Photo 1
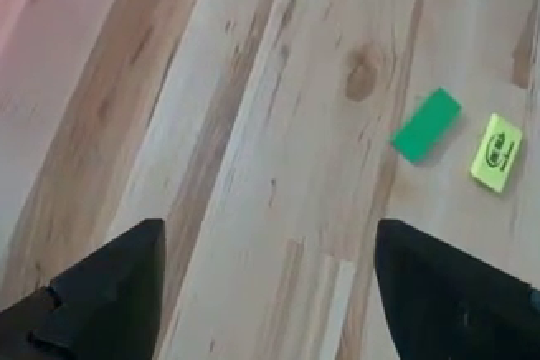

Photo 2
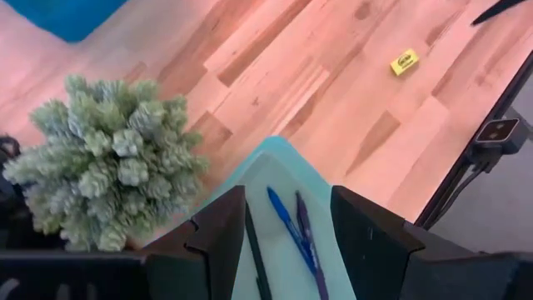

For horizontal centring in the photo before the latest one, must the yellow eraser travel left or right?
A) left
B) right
A

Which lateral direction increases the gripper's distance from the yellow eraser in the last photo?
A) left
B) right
A

